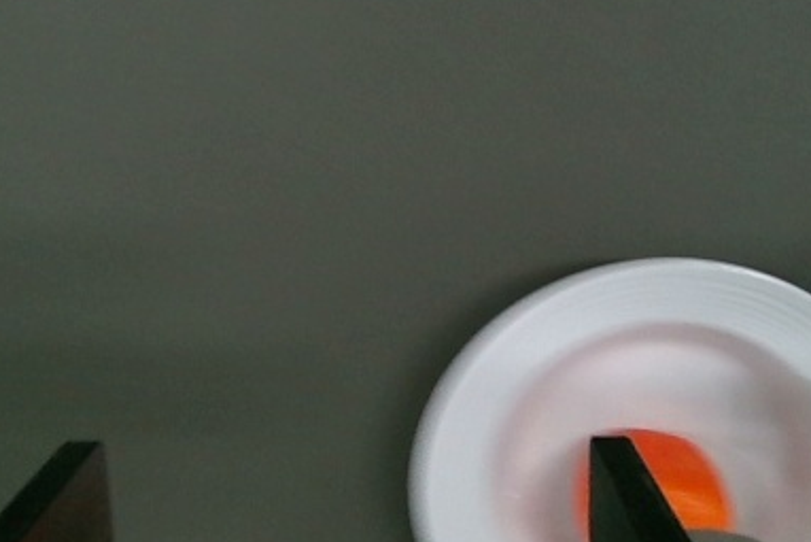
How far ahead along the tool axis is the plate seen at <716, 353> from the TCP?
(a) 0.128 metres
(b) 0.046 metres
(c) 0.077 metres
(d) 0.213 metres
d
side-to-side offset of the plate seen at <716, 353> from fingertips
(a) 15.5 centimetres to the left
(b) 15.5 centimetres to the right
b
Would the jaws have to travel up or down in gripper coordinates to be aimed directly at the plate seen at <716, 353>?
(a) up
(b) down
b
